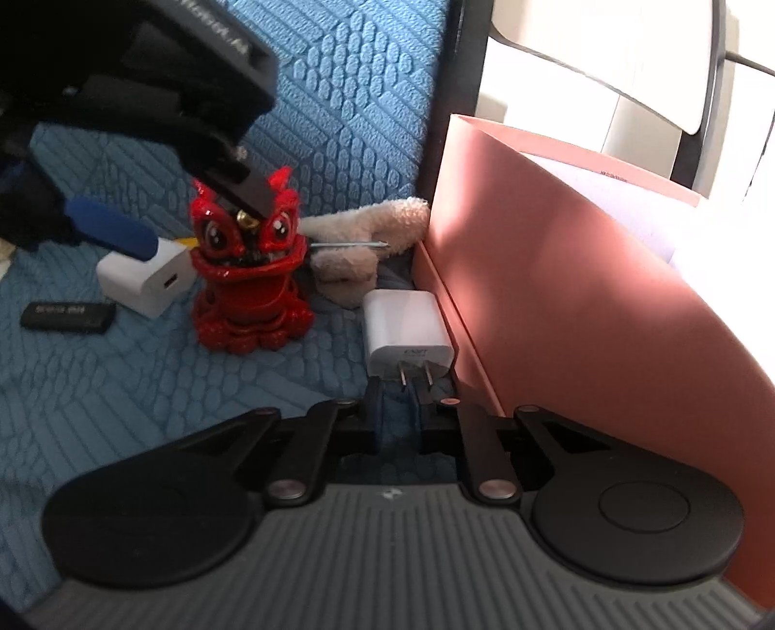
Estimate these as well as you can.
Of the white cube-shaped plug-in charger near <405, 329> and the blue quilted bed cover near <332, 136>, the lower depth value goes to the white cube-shaped plug-in charger.
The estimated width of the white cube-shaped plug-in charger near <405, 329> is 4.1 centimeters.
